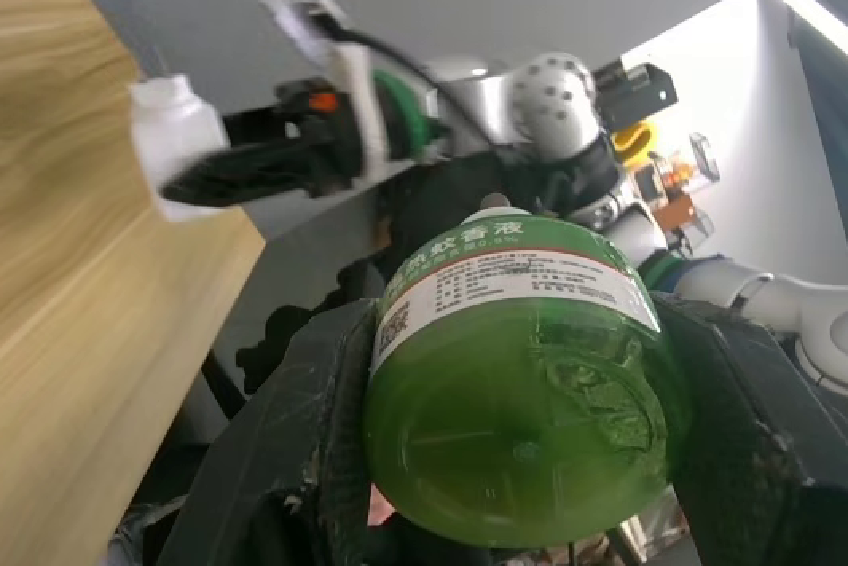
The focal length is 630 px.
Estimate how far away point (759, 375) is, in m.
0.068
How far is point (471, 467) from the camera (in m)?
0.077
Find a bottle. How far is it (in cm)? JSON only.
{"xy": [509, 385], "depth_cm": 7.1}
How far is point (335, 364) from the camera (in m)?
0.075
